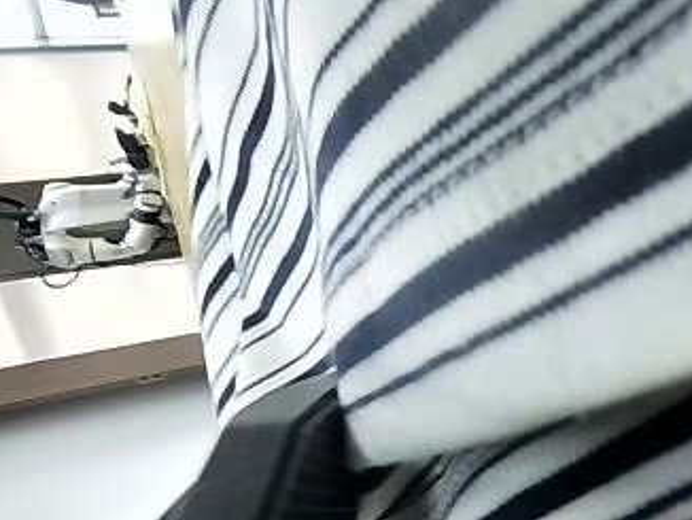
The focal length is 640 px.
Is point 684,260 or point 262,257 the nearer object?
point 684,260

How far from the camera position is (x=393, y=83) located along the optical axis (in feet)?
0.239

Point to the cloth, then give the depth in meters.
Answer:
[644, 196], 0.052 meters

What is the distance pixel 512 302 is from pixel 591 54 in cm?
2.3

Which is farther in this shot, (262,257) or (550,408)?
(262,257)

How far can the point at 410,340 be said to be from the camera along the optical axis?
68 millimetres

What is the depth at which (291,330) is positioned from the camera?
150mm

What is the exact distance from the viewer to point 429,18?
69 millimetres

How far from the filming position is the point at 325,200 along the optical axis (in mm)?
85

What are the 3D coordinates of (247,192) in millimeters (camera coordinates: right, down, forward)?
(-23, -16, 166)

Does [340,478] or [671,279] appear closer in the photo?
[671,279]

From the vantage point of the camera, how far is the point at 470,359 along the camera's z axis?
0.062m

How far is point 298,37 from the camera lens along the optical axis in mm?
87

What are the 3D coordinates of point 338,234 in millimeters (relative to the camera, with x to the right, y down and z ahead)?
(-1, -3, 81)

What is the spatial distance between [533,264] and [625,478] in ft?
0.075

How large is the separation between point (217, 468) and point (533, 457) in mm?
33

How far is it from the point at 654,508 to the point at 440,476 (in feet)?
0.098

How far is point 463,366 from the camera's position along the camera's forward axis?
2.45 inches
